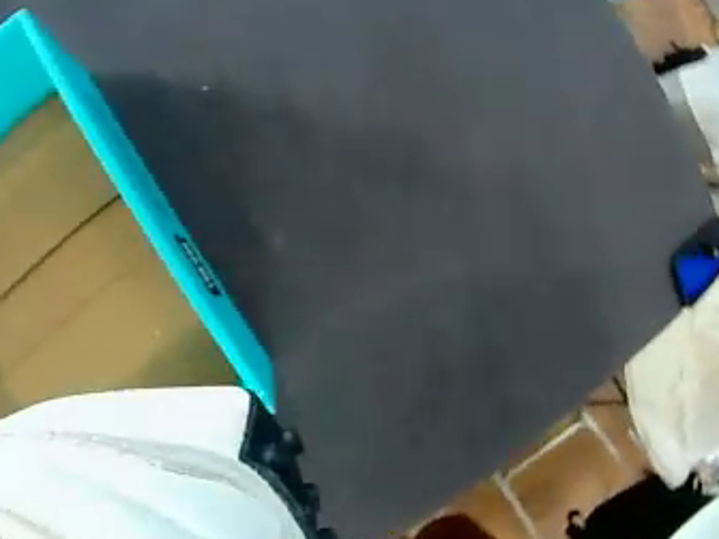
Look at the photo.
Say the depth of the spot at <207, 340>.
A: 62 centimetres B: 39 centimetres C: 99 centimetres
B
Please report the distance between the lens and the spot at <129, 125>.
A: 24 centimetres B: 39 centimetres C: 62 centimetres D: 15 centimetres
B
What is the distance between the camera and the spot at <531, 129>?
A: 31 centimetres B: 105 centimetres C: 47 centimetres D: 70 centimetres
C
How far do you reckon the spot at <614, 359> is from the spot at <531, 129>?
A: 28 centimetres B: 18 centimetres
A
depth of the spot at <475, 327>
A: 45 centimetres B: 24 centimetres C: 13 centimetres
A
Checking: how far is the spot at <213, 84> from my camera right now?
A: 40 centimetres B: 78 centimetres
A
